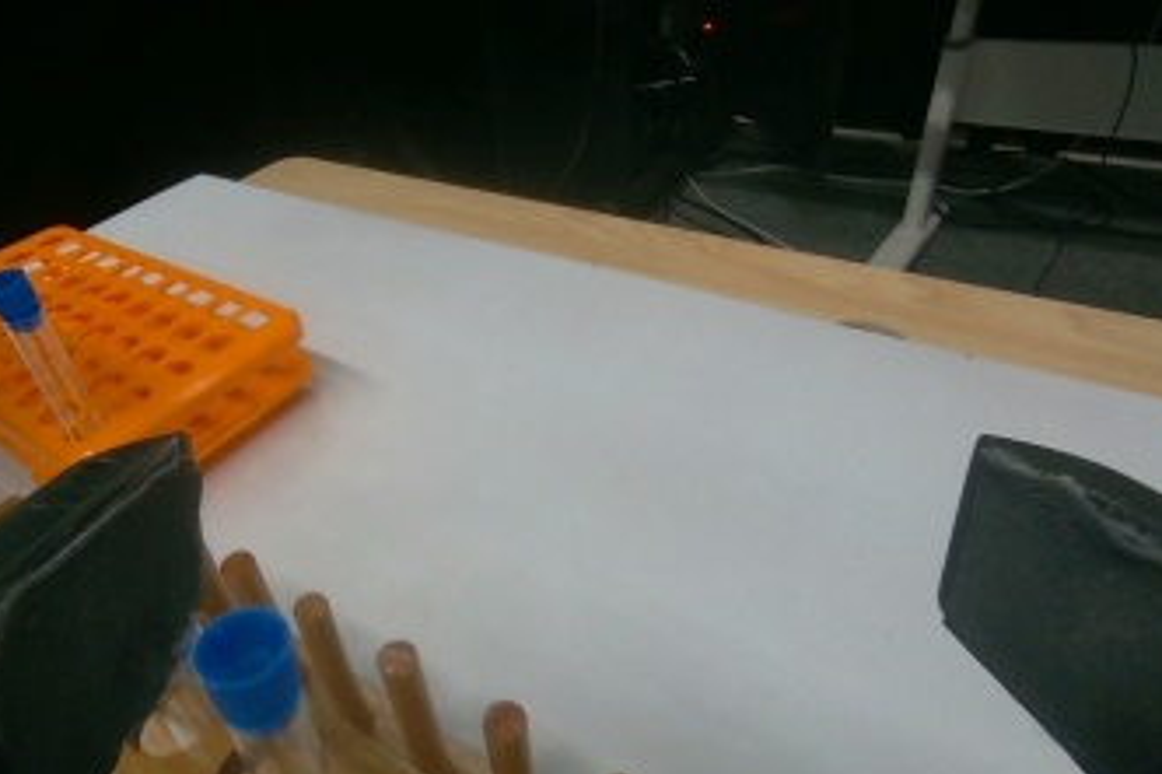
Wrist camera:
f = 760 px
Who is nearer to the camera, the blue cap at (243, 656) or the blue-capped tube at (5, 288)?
Should be the blue cap.

